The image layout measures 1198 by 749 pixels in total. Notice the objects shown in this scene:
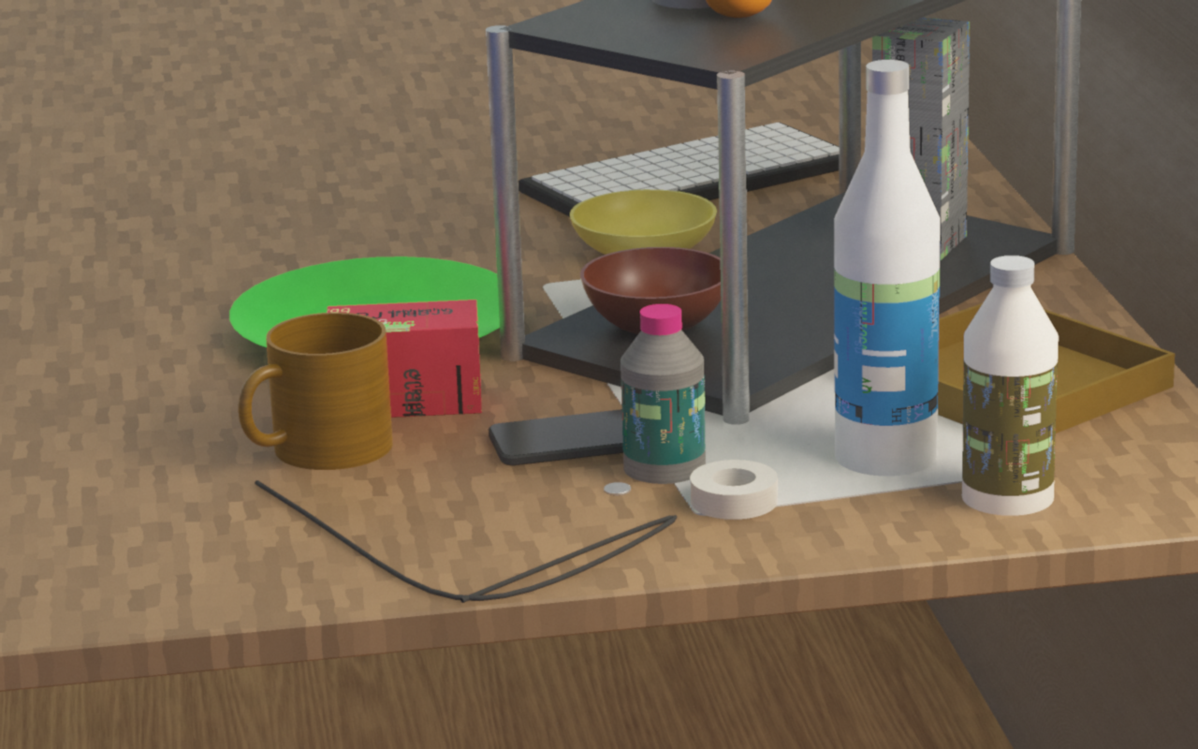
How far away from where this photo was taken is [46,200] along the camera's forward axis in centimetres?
290.4

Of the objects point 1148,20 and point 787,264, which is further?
point 1148,20

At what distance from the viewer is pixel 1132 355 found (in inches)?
94.51

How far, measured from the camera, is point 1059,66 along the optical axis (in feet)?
8.564

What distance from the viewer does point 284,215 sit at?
284.0 centimetres

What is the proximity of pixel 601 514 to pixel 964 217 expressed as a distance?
619 millimetres

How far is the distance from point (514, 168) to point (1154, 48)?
851 millimetres

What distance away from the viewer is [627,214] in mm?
2759

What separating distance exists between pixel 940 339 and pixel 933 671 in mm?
1553

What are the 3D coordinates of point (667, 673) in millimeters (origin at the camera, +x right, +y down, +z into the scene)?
(90, 389, 3966)

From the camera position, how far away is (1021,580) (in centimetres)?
211.6

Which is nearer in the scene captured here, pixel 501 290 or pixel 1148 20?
pixel 501 290

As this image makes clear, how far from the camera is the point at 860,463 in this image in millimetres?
2241

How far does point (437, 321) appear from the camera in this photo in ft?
7.751

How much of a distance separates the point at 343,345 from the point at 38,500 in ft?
0.858

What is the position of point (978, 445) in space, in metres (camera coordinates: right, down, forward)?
(0.269, 0.050, 2.161)

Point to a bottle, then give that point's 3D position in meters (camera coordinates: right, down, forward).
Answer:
(886,296), at (0.206, -0.056, 2.185)
